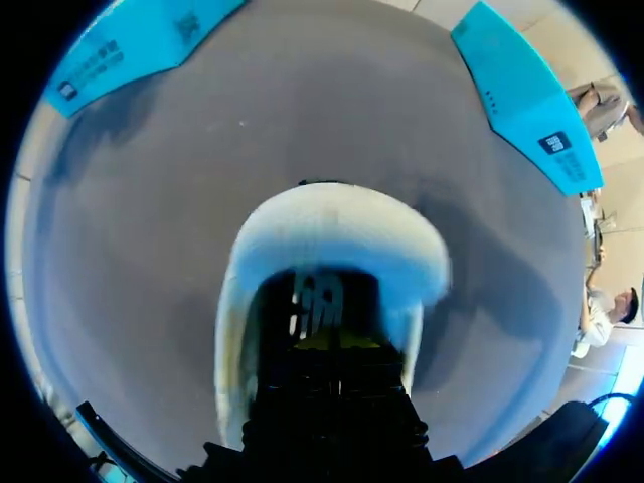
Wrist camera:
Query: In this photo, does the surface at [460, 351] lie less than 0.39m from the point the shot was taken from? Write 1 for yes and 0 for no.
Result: 1
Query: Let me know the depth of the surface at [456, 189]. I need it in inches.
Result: 7.0in
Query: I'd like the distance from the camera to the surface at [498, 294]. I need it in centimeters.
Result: 18.6cm
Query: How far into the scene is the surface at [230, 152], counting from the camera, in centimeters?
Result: 13.7cm
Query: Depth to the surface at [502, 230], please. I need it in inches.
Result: 7.5in
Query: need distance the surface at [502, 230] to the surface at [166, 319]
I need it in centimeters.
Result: 34.5cm
